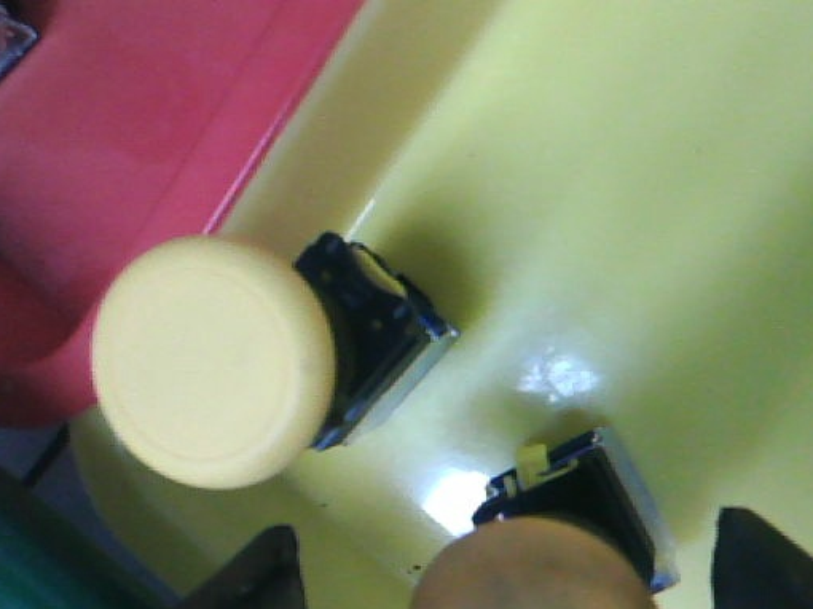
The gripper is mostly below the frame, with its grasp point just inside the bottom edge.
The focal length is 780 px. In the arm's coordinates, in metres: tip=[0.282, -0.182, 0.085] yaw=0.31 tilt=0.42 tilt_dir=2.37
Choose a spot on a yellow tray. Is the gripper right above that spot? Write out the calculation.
Yellow tray: pixel (759, 241)
Going straight down, the gripper lands at: (519, 579)
Error right in the image ≈ 0.043 m
Error up in the image ≈ 0.059 m
Image right, in the arm's axes = (cos(yaw), sin(yaw)) = (cos(0.31), sin(0.31)) = (0.952, 0.305)
Image up, in the arm's axes = (-sin(yaw), cos(yaw)) = (-0.305, 0.952)
Move = error right * image right + error up * image up = 0.043 * (0.952, 0.305) + 0.059 * (-0.305, 0.952) = (0.023, 0.069) m
Goal = tip + move = (0.282, -0.182) + (0.023, 0.069) = (0.305, -0.113) m
Distance to move = sqrt(0.023^2 + 0.069^2) = 0.073 m
Lined up (within 0.02 m)? 0.073 >= 0.02, so no
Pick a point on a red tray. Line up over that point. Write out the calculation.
Red tray: pixel (121, 113)
Going straight down, the gripper lands at: (519, 579)
Error right in the image ≈ -0.112 m
Error up in the image ≈ 0.098 m
Image right, in the arm's axes = (cos(yaw), sin(yaw)) = (cos(0.31), sin(0.31)) = (0.952, 0.305)
Image up, in the arm's axes = (-sin(yaw), cos(yaw)) = (-0.305, 0.952)
Move = error right * image right + error up * image up = -0.112 * (0.952, 0.305) + 0.098 * (-0.305, 0.952) = (-0.137, 0.059) m
Goal = tip + move = (0.282, -0.182) + (-0.137, 0.059) = (0.145, -0.123) m
Distance to move = sqrt((-0.137)^2 + 0.059^2) = 0.149 m
Lined up to begin with (within 0.02 m)? 0.149 >= 0.02, so no
